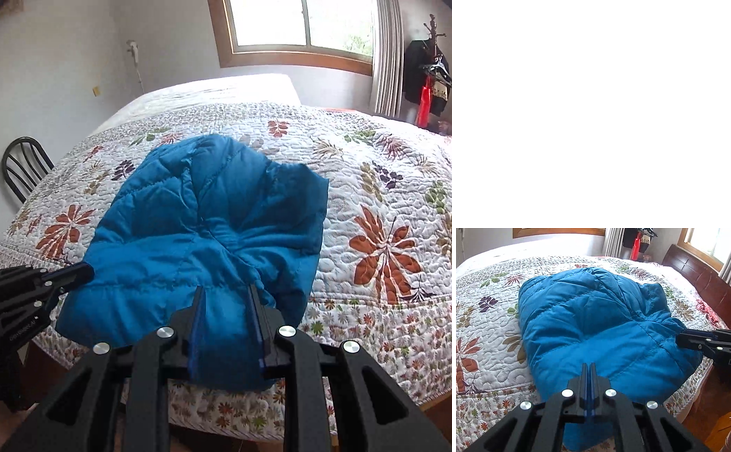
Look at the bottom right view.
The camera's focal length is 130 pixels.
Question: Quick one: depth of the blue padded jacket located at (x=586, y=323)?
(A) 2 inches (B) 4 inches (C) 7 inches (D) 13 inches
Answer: C

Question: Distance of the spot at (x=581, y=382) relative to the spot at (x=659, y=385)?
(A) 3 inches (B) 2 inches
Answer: A

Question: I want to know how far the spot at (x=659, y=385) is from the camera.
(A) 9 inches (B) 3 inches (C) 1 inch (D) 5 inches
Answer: D

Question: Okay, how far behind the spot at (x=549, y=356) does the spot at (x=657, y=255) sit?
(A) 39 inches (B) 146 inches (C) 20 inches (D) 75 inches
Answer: D

